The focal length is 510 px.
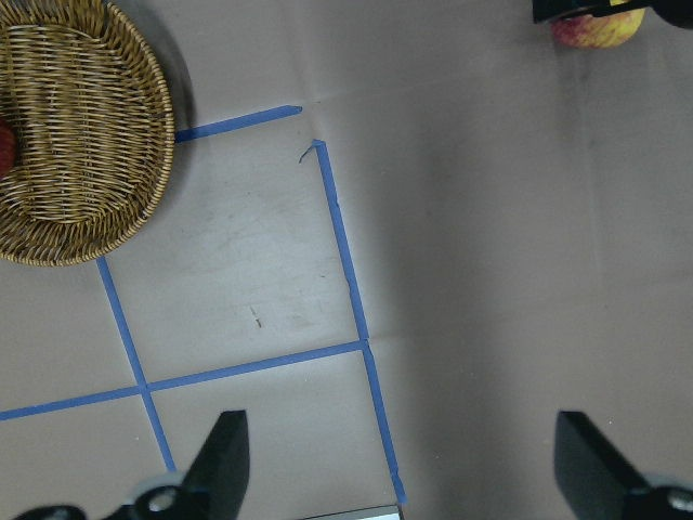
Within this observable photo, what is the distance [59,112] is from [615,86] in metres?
0.506

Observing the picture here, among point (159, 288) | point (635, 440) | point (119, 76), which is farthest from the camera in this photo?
point (635, 440)

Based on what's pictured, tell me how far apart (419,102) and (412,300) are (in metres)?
0.190

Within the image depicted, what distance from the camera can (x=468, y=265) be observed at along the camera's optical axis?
49.7 centimetres

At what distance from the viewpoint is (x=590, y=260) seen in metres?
0.494

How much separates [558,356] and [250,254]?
330mm

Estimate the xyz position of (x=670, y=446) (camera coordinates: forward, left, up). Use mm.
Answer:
(544, -341, -203)

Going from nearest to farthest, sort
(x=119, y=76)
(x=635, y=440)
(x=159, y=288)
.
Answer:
1. (x=119, y=76)
2. (x=159, y=288)
3. (x=635, y=440)

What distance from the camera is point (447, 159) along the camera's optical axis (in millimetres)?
471

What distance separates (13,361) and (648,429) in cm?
67.8

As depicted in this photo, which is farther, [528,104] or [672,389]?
[672,389]

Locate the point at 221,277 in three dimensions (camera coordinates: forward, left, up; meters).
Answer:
(0.503, 0.134, -0.018)

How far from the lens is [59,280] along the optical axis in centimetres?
50.5

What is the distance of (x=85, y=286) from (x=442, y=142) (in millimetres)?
379

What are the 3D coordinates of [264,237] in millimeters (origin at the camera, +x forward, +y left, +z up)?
(492, 89, 21)

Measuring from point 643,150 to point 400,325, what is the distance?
0.926 feet

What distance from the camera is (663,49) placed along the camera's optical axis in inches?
17.49

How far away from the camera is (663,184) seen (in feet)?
1.557

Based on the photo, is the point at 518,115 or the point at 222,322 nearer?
the point at 518,115

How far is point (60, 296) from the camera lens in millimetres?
510

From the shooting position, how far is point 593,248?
1.611 ft

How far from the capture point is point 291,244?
1.621 ft

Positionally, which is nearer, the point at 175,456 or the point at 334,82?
the point at 334,82
